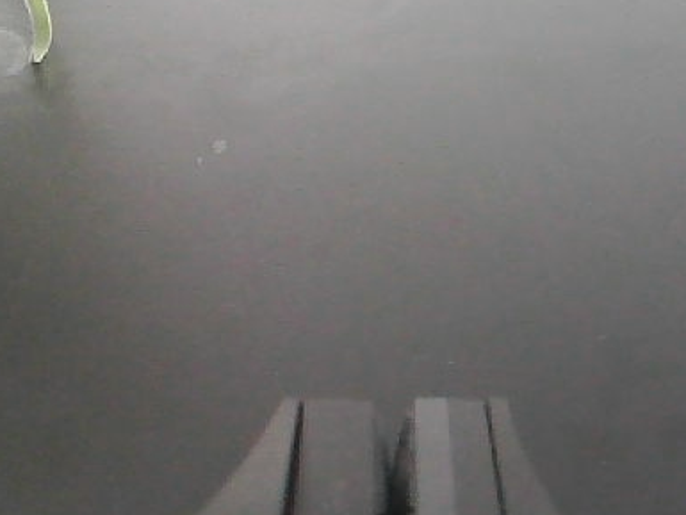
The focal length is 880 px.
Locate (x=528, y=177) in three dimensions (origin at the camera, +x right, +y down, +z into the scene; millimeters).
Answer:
(87, -38, 407)

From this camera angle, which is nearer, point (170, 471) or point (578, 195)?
point (170, 471)

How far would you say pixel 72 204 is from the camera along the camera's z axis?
0.43m

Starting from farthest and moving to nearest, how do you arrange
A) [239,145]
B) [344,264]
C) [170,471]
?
[239,145] → [344,264] → [170,471]

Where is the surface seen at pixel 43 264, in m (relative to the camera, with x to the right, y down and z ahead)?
(-0.128, 0.003, 0.390)

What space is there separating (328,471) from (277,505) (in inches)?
0.46

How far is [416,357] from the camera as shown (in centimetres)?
31.7

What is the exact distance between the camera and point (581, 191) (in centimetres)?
39.3

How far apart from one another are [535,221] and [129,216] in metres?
0.19

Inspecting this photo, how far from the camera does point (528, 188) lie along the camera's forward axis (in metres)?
0.40

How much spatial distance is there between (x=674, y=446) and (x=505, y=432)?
7.36 inches

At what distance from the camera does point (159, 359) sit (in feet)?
1.09

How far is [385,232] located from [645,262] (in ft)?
0.36

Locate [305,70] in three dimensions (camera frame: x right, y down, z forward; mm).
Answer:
(-22, -112, 528)

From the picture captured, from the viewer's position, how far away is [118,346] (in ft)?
1.12

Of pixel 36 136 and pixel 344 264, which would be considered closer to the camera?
pixel 344 264

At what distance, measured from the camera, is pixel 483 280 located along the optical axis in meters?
0.35

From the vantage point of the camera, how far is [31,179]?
452mm

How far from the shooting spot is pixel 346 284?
35.7 centimetres

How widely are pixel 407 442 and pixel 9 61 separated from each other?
1.777ft

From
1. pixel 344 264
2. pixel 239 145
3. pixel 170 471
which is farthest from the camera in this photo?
pixel 239 145

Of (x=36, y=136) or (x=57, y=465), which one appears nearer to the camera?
(x=57, y=465)
